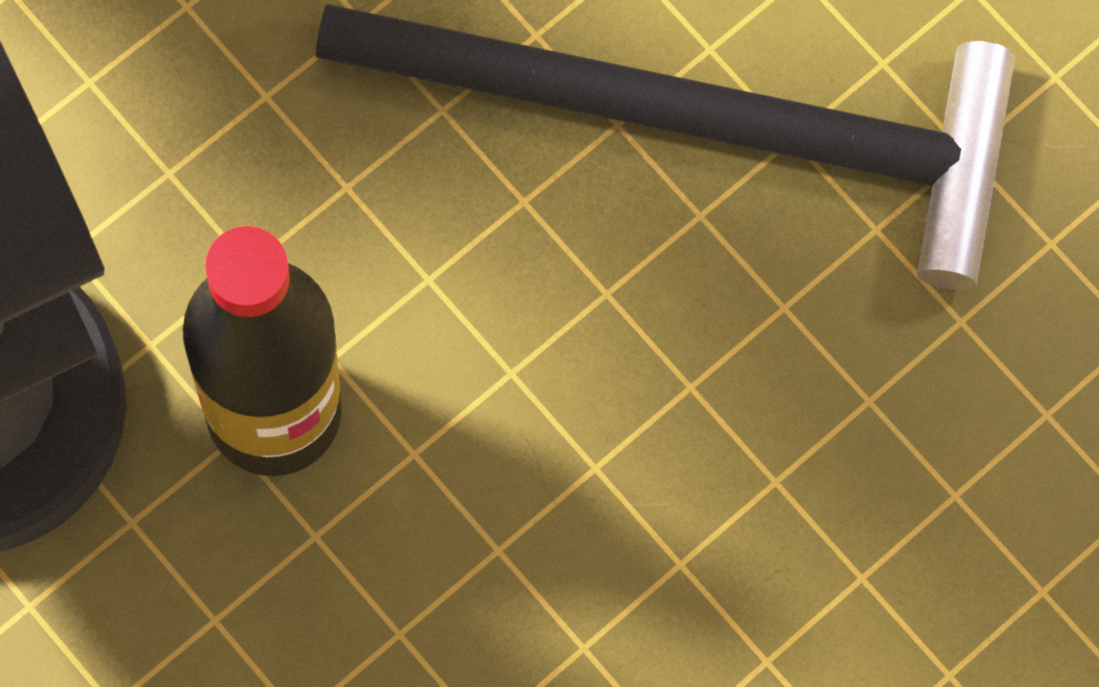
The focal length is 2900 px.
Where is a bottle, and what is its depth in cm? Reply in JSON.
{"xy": [263, 355], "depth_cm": 111.1}
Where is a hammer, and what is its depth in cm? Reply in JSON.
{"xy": [728, 116], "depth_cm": 129.8}
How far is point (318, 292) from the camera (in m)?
1.144
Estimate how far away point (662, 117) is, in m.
1.301
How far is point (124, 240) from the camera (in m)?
1.295
